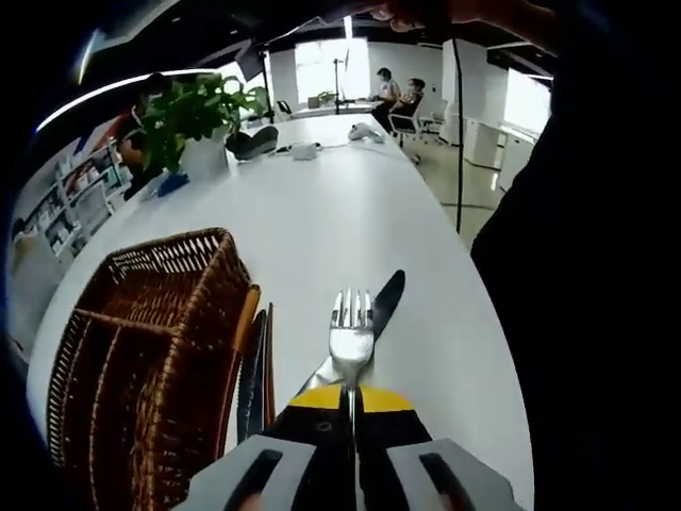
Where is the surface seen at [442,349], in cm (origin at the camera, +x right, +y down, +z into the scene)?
(6.0, 4.9, 13.9)

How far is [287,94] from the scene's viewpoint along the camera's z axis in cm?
354.2

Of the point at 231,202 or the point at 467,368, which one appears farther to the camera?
the point at 231,202

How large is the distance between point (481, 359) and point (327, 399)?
108 millimetres

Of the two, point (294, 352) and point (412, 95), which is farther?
point (412, 95)

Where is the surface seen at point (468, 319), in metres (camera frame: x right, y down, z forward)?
(0.087, 0.032, 0.153)

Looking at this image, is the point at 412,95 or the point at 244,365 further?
the point at 412,95

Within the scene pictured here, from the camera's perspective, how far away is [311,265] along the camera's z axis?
0.661 ft

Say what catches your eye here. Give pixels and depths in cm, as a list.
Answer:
- fork (351, 332): 13.7 cm
- white bench (351, 202): 28.3 cm
- knife (385, 301): 16.8 cm

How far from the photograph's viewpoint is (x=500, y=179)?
6.630ft

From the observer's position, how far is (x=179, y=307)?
0.163 metres

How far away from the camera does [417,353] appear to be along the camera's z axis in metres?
0.138

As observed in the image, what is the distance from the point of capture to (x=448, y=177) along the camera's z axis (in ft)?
7.120

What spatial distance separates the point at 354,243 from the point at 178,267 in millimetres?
196

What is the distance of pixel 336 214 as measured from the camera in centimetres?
26.3

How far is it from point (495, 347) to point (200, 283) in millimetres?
205

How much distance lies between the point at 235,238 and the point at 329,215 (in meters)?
0.118

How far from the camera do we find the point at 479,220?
156.2 centimetres
